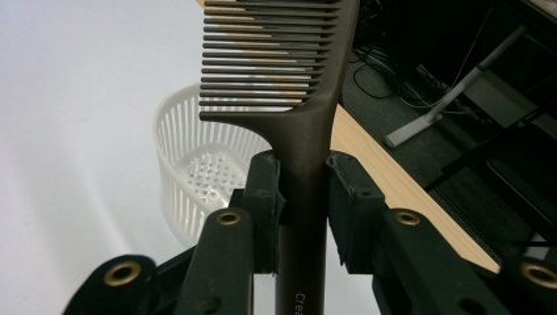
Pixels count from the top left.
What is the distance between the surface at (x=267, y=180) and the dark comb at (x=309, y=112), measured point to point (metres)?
0.026 metres.

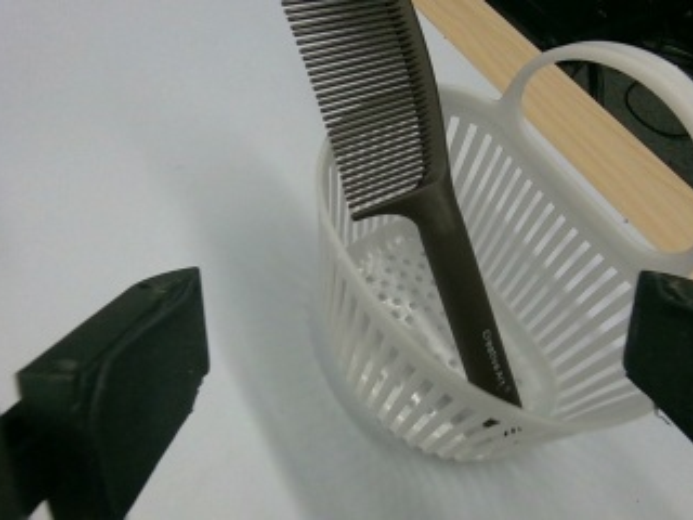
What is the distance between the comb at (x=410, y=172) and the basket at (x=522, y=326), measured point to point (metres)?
0.109 metres.

